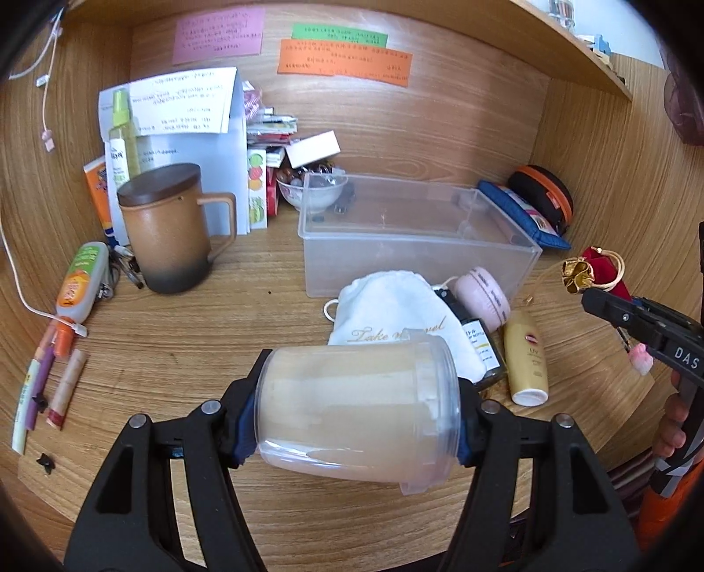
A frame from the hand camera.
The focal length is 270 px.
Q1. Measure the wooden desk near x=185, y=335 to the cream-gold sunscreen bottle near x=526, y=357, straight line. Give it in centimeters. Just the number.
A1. 30.5

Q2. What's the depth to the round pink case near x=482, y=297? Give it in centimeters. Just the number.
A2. 21.3

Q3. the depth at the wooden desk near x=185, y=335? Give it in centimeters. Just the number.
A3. 20.7

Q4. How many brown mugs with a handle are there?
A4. One

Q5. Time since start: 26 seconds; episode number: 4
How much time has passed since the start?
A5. 26 seconds

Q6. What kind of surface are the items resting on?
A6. A wooden desk

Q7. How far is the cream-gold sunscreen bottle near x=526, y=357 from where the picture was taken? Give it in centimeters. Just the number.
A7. 19.8

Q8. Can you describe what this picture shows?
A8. A black gripper holds a translucent plastic container above a wooden desk with a brown mug, a clear bin, a white drawstring pouch, bottles and other small items, while a hand holds another black device at the right.

